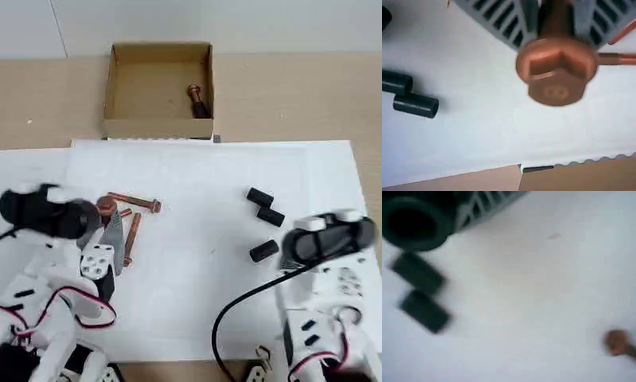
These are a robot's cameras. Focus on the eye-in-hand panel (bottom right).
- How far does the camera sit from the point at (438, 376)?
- It's 22.2 cm away.
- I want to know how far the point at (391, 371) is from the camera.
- 22.5 cm or so.
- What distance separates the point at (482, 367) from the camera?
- Somewhere near 23.1 cm.
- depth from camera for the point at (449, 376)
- Close to 22.3 cm.
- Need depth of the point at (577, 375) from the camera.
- I'd estimate 22.7 cm.
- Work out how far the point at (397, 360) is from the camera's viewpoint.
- I'd estimate 23.4 cm.
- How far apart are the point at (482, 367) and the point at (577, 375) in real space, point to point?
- 11.9 cm or so.
